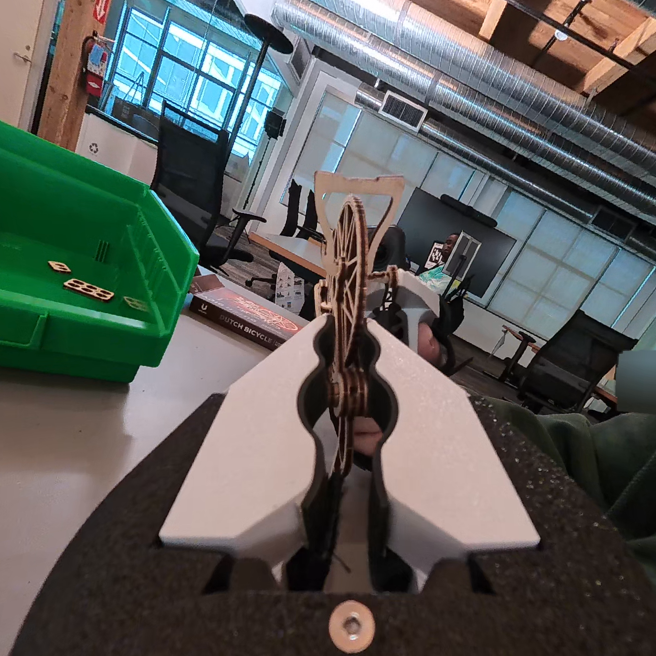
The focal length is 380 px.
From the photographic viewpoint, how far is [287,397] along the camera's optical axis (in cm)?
9.4

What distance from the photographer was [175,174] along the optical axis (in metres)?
2.131

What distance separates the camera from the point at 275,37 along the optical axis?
3.221 m

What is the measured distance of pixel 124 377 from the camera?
0.867 feet

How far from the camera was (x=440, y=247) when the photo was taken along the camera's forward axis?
12.520 feet

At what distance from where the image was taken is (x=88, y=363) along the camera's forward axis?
246 mm

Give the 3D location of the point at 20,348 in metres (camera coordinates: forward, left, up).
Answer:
(0.214, 0.163, -0.013)

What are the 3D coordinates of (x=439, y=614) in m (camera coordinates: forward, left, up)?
(0.047, -0.015, -0.038)

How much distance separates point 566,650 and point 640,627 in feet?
0.048

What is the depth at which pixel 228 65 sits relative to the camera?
534.2cm

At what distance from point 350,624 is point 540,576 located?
0.099ft

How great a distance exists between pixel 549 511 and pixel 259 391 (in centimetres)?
6.7

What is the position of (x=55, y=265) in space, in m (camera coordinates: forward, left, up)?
(0.391, 0.260, 0.057)

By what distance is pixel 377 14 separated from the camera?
13.759ft

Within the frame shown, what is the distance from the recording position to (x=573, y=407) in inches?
101.83
